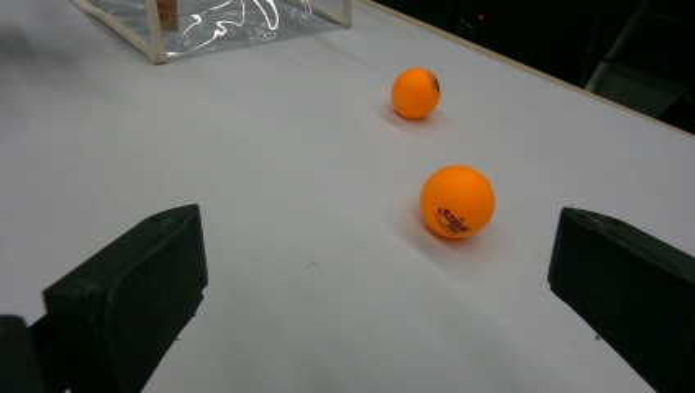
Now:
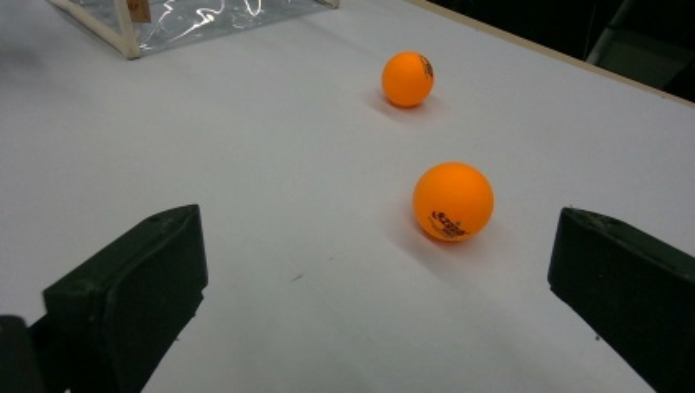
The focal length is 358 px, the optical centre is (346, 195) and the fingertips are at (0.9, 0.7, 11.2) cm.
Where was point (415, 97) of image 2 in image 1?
[422, 110]
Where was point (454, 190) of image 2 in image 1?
[459, 190]
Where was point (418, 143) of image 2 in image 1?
[425, 151]
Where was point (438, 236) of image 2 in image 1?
[442, 233]
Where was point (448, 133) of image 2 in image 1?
[452, 144]
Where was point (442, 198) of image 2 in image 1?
[448, 196]
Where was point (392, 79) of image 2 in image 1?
[401, 92]
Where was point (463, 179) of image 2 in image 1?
[467, 180]
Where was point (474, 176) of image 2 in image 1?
[477, 177]
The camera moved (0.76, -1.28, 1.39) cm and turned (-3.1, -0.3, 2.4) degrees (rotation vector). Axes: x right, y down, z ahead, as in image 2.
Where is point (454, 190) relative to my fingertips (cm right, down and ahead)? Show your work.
In image 1: (459, 190)
Lens distortion: small
Corrected for the turn = (459, 190) rotated by (3.1, 0.3, -2.4) degrees = (461, 166)
Parallax in y = 166 − 190 = -24 px
Pixels from centre = 166 − 195 = -29 px
Depth = (focal length × move down − pixels from centre × move ahead) / parallax = (358 × (-1.28) − (-29) × 1.39) / (-24) = (-458.24 − (-40.31)) / (-24) = -417.93 / (-24) = 17.4 cm
Right of the camera = (x − centre x) × depth / focal length = (454 − 346) × 17.4 / 358 = 5.2 cm
Down from the camera = (y − centre y) × depth / focal length = (190 − 195) × 17.4 / 358 = -0.2 cm
Offset = (right, down, depth) − fingertips = (5.2, -0.2, 17.4) − (0.9, 0.7, 11.2) = (4.3, -0.9, 6.2) cm
Between the fingers? no
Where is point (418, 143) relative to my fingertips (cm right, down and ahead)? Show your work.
In image 1: (425, 151)
Lens distortion: small
Corrected for the turn = (425, 151) rotated by (3.1, 0.3, -2.4) degrees = (425, 128)
Parallax in y = 128 − 143 = -15 px
Pixels from centre = 128 − 195 = -67 px
Depth = (focal length × move down − pixels from centre × move ahead) / parallax = (358 × (-1.28) − (-67) × 1.39) / (-15) = (-458.24 − (-93.13)) / (-15) = -365.11 / (-15) = 24.3 cm
Right of the camera = (x − centre x) × depth / focal length = (418 − 346) × 24.3 / 358 = 4.9 cm
Down from the camera = (y − centre y) × depth / focal length = (143 − 195) × 24.3 / 358 = -3.5 cm
Offset = (right, down, depth) − fingertips = (4.9, -3.5, 24.3) − (0.9, 0.7, 11.2) = (4.0, -4.2, 13.1) cm
Between the fingers? no
